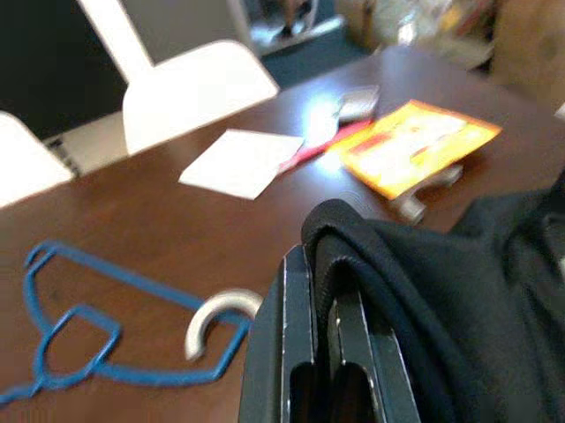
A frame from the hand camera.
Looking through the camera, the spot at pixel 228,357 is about 26.5cm away.
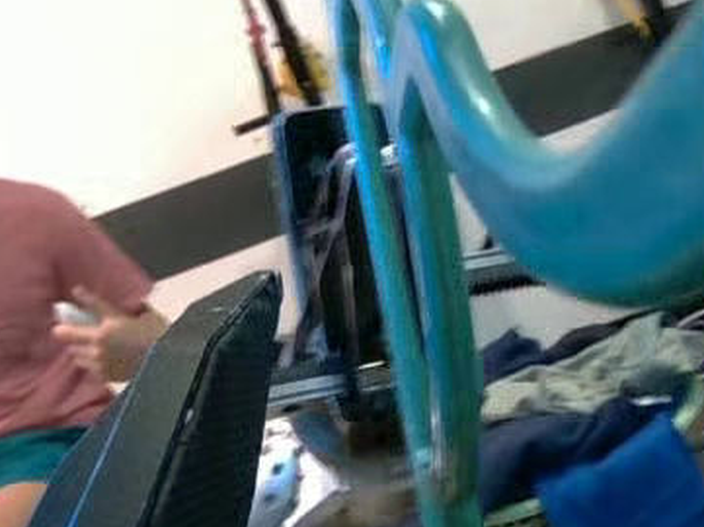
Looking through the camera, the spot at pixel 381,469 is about 27.1cm away.
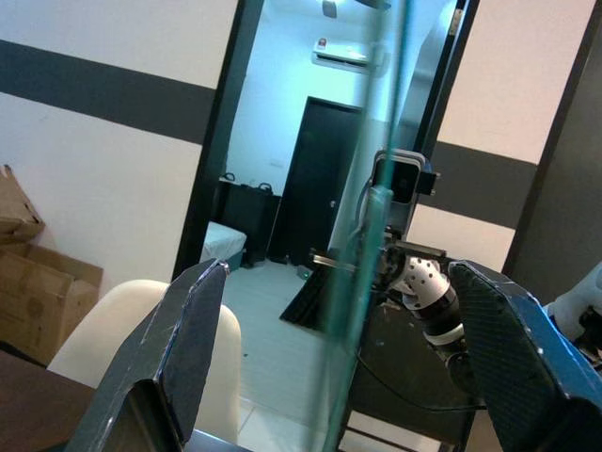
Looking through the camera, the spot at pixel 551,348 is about 7.0cm away.
